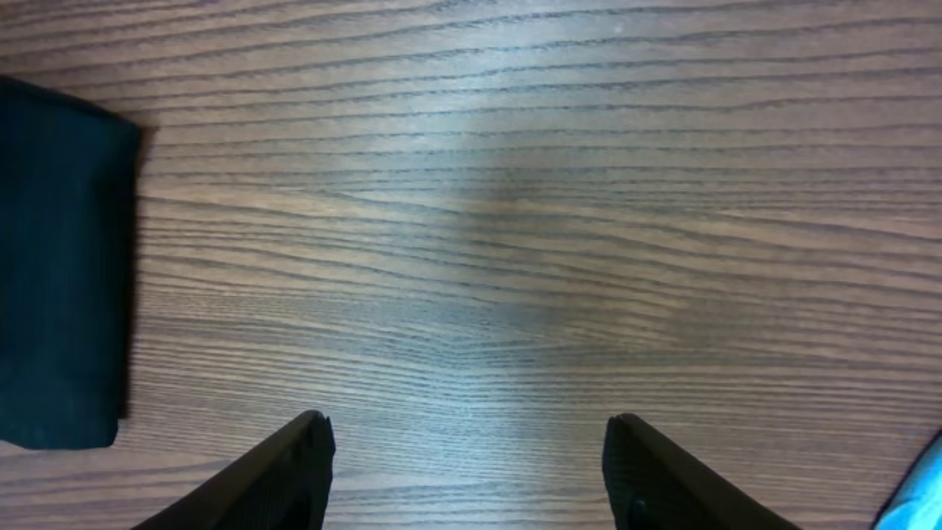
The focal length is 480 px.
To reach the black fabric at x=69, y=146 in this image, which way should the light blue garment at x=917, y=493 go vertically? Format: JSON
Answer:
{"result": "up"}
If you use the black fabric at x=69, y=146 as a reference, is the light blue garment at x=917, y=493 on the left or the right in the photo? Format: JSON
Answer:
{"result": "right"}
